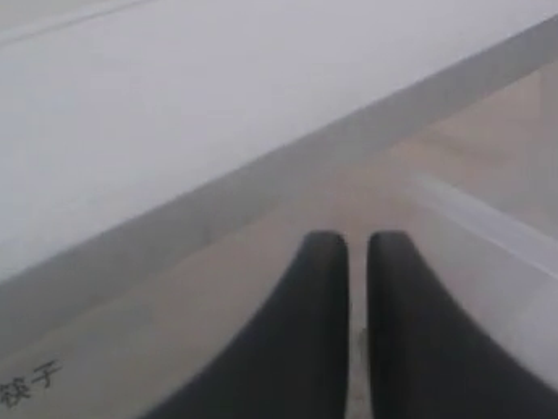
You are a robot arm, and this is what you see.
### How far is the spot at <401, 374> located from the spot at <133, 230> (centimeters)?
11.4 cm

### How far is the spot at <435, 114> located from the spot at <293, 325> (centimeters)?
15.5 cm

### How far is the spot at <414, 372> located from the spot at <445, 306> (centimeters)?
1.5 cm

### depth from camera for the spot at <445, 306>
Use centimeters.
It's roughly 8.9 cm from the lens.

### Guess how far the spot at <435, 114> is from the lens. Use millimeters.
Somewhere near 232 mm.

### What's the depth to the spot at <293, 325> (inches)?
The depth is 3.5 in.

